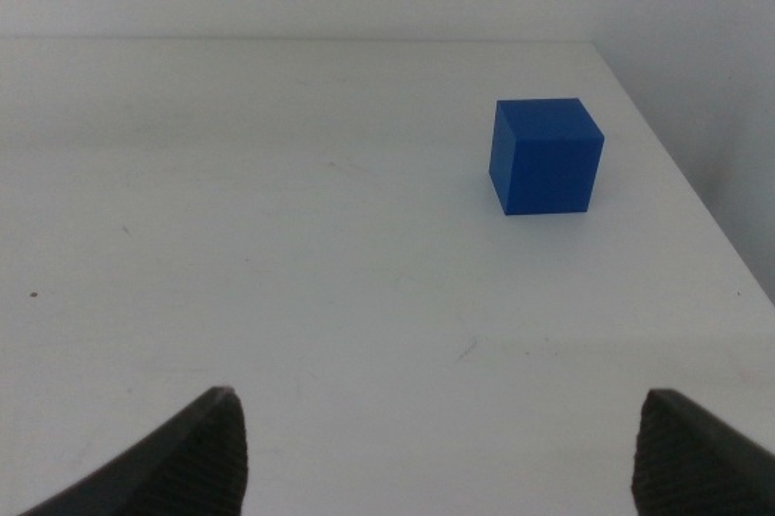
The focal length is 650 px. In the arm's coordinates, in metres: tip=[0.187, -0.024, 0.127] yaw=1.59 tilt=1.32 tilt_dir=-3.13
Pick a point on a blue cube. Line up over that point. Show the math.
Blue cube: at (548, 138)
Spot straight below the gripper: below the picture
Gap right in the picture ≈ 0.070 m
Gap up in the picture ≈ 0.250 m
Picture right, in the arm's axes = (cos(yaw), sin(yaw)) = (cos(1.59), sin(1.59)) = (-0.019, 1.000)
Picture up, in the arm's axes = (-sin(yaw), cos(yaw)) = (-1.000, -0.019)
Move = gap right · picture right + gap up · picture up = 0.070 · (-0.019, 1.000) + 0.250 · (-1.000, -0.019) = (-0.251, 0.065) m
New position = tip + move = (0.187, -0.024) + (-0.251, 0.065) = (-0.064, 0.041) m
Length of the move = √((-0.251)² + 0.065²) = 0.259 m
Already lined up (within 0.02 m)? 0.259 ≥ 0.02, so no
